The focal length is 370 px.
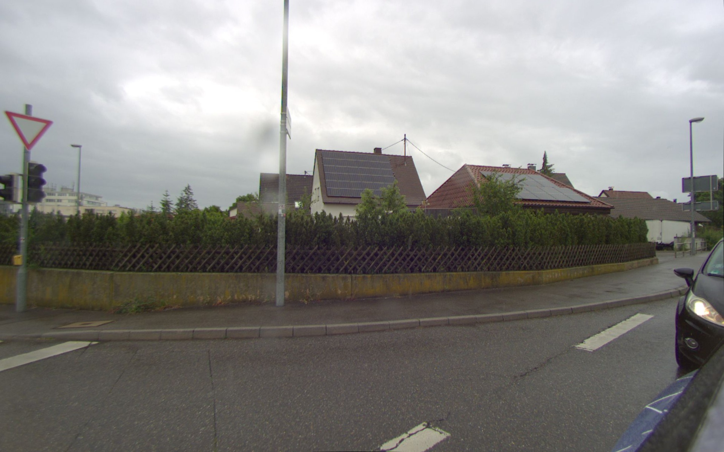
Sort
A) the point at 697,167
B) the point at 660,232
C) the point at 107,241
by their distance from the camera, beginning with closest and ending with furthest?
the point at 107,241 < the point at 697,167 < the point at 660,232

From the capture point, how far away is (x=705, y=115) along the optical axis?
869 inches

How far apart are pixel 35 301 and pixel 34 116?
3.97m

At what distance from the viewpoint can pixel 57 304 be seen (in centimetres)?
826

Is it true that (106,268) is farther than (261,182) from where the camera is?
No

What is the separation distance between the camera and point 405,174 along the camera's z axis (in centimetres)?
3422

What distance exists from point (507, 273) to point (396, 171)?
25.8m

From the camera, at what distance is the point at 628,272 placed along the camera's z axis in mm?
11588

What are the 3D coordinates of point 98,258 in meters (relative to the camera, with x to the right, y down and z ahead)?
(-5.55, 0.77, 8.03)

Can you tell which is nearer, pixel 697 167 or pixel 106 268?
pixel 106 268

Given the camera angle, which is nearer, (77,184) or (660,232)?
(77,184)

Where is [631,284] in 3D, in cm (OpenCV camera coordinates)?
(654, 145, 892)

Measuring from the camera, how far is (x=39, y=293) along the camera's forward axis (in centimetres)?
843

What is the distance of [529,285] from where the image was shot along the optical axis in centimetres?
904

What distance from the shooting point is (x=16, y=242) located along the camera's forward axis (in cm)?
866

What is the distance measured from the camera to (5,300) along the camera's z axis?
8.75 meters

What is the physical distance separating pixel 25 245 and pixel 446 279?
9.82m

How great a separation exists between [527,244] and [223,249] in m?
7.53

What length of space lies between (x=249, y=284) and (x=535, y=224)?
7303 millimetres

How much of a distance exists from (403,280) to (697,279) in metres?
4.80

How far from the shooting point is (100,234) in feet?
27.2

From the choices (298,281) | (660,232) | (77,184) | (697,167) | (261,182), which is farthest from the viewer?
(261,182)

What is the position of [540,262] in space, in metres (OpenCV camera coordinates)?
(4.92, 1.05, 10.05)
